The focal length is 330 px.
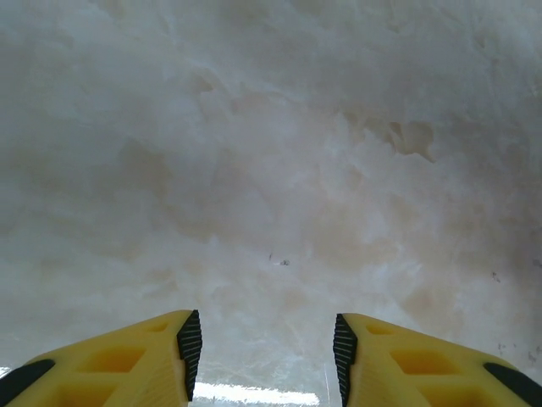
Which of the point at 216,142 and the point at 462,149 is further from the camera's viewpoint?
the point at 462,149

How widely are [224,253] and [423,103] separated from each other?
6.97 inches

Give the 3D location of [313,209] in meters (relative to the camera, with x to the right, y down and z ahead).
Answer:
(0.029, 0.002, 0.202)

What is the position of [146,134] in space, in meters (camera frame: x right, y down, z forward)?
(-0.061, -0.037, 0.170)

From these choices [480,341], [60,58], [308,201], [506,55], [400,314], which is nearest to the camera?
[60,58]

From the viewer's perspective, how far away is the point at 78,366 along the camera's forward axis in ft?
0.207

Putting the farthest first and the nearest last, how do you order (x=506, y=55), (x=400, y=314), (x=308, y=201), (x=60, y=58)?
(x=506, y=55) > (x=400, y=314) > (x=308, y=201) > (x=60, y=58)

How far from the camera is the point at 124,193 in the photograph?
16.5cm

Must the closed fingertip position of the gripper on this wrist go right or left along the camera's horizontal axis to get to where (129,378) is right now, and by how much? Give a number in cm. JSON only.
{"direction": "left", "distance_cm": 2.5}

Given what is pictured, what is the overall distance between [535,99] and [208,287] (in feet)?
1.026

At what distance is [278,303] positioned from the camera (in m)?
0.192

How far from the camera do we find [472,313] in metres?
0.247

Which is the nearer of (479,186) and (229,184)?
(229,184)

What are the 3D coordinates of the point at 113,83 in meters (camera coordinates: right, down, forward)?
(-0.076, -0.061, 0.165)

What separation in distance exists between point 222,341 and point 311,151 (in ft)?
0.394

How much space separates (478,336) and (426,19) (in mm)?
239

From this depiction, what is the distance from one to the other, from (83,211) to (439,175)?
0.229 meters

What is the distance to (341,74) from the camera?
0.213 m

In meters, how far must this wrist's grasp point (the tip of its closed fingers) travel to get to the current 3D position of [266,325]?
0.100

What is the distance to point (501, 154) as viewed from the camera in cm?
26.5

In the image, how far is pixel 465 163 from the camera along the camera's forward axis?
0.250 metres

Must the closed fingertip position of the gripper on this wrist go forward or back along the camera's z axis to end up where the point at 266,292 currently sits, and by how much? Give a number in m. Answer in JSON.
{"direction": "forward", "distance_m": 0.096}

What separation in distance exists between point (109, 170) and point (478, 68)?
27.7 centimetres

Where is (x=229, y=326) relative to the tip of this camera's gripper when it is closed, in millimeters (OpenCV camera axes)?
(-21, 31, 87)

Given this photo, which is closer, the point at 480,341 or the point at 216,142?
the point at 216,142

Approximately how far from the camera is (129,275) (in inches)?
6.47

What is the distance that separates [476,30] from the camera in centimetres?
26.0
